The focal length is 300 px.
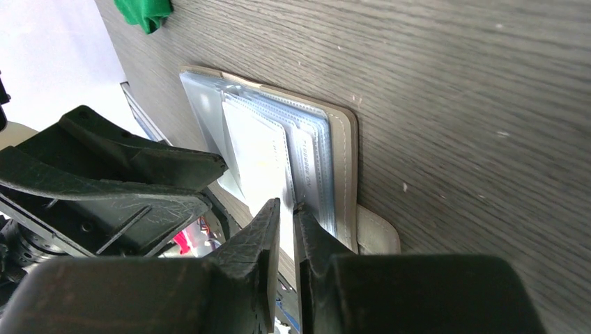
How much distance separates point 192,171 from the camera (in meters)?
0.214

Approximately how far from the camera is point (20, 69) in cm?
47.1

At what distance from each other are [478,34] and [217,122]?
156 millimetres

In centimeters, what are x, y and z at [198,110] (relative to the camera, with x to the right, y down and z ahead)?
(-6.5, -4.2, 21.0)

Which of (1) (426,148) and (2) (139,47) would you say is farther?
(2) (139,47)

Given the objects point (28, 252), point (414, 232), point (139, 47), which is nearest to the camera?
point (414, 232)

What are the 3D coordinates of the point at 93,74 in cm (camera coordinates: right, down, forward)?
(-35.7, -17.3, 53.7)

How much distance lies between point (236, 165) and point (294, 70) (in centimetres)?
9.5

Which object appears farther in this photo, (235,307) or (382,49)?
(382,49)

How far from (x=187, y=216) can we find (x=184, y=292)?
0.528 ft

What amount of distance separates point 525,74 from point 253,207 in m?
0.166

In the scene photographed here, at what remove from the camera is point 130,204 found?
18.0cm

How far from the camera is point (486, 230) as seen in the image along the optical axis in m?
0.083

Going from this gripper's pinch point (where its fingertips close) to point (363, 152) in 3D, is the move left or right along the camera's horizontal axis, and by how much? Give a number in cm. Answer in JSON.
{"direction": "right", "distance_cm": 2.9}

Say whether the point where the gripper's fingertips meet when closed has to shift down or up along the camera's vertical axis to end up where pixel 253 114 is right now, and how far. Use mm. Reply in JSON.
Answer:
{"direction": "up", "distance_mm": 46}

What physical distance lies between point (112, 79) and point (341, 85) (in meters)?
0.593

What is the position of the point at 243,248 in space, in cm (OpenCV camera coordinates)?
(-1.4, 2.2, 8.5)

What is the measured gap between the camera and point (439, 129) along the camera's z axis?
0.081 meters

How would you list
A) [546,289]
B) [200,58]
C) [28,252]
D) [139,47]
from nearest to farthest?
[546,289]
[200,58]
[28,252]
[139,47]

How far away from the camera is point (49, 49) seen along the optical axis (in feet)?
1.572

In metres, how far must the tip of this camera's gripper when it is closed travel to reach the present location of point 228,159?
0.074

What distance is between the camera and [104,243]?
0.614 ft

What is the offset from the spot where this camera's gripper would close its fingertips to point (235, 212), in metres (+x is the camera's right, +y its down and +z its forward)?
(-0.053, 0.024, 0.151)

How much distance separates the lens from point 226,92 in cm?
16.8

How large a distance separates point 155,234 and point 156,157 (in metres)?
0.054

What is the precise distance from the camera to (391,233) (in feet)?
0.382

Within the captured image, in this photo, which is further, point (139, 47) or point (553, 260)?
point (139, 47)
